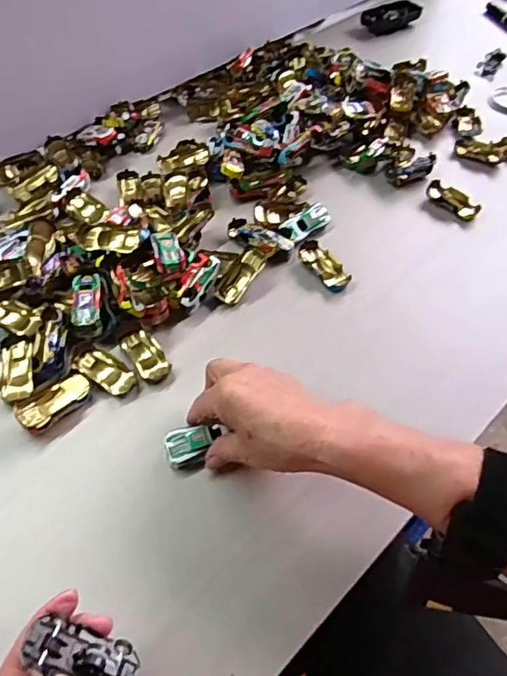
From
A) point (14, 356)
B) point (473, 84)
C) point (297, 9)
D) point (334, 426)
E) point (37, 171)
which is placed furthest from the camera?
point (297, 9)

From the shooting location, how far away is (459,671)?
49.0cm

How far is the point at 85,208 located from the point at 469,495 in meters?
0.474

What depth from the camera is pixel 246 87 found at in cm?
75.8

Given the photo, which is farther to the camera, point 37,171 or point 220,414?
point 37,171

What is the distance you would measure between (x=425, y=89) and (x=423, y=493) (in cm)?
59.7

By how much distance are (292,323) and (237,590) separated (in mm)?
244

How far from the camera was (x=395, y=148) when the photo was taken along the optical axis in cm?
67.7

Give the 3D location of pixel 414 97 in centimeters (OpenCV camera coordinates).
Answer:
(21.9, -32.9, 71.9)

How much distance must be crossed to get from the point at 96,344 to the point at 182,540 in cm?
18.7

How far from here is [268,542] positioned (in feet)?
1.327

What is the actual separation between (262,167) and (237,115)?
0.123 m

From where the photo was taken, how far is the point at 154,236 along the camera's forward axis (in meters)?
0.527

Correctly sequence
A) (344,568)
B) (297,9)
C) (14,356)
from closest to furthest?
(344,568)
(14,356)
(297,9)

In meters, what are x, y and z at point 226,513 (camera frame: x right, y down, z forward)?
(-0.021, 0.134, 0.415)

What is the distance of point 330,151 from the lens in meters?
0.670

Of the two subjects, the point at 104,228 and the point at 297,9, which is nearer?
the point at 104,228

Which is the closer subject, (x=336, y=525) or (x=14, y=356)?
(x=336, y=525)

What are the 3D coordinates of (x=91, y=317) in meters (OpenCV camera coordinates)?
(-0.150, -0.019, 0.479)

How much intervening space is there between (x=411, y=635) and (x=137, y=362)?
0.357 m

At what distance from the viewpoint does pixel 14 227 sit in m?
0.544

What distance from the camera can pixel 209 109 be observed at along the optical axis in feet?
2.334

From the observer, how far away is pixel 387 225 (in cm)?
62.7
